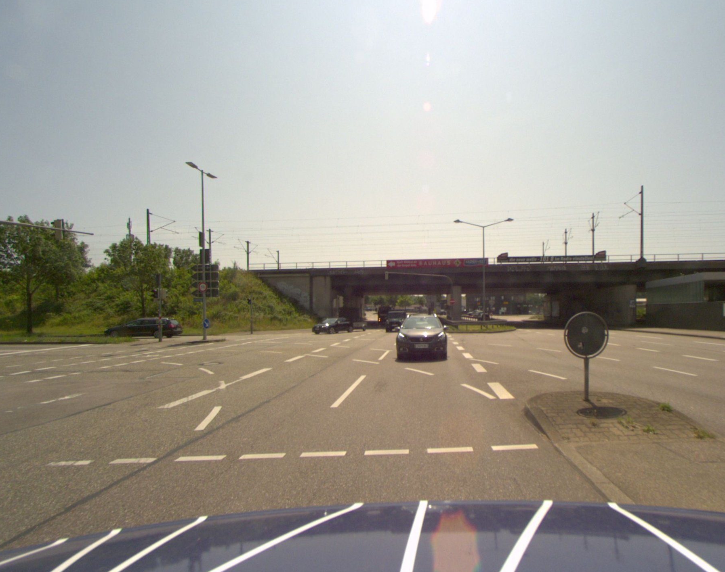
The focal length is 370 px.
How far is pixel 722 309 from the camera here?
81.1ft

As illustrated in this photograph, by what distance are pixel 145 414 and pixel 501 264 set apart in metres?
39.1

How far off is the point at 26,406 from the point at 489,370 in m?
10.6

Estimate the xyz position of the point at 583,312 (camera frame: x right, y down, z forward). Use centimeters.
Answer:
(3177, 366, 4798)

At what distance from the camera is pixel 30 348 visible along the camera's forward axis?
2347cm

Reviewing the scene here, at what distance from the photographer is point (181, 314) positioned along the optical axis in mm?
41626

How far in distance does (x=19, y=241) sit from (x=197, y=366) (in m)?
31.8

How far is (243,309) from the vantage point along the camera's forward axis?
4100 centimetres

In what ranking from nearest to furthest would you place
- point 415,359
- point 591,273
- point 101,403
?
point 101,403, point 415,359, point 591,273

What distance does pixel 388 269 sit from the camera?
146 feet

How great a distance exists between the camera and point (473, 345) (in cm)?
1784

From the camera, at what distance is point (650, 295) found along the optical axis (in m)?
34.2

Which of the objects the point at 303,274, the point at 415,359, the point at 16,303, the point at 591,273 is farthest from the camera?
the point at 16,303

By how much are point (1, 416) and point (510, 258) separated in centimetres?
4035

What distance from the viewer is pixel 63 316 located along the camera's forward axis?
4588cm

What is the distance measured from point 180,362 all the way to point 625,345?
20547 mm

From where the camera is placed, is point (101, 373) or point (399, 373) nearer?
point (399, 373)

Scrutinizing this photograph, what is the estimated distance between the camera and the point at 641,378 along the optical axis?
785cm

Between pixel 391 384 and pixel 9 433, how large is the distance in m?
6.54

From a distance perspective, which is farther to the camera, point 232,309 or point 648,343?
point 232,309

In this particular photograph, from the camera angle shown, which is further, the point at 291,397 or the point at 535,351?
the point at 535,351

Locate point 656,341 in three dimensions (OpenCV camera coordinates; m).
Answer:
(17.59, 3.24, 19.16)

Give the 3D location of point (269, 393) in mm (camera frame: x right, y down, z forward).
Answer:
(-2014, 2430, 8596)
